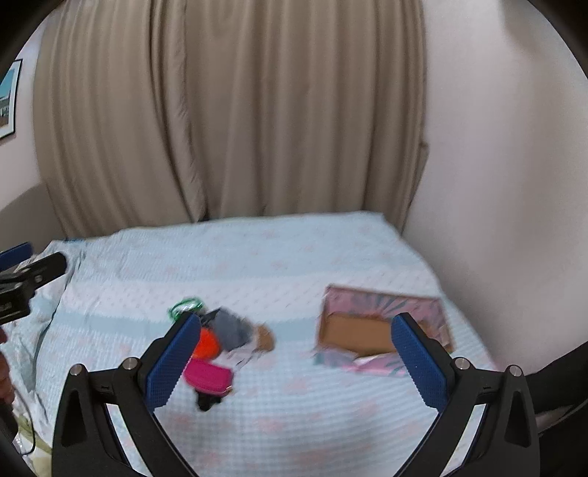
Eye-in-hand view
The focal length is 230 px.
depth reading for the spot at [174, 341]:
8.4 cm.
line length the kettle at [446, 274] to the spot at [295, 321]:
Kettle not found.
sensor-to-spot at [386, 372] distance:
42.5 cm.
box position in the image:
[371, 326]
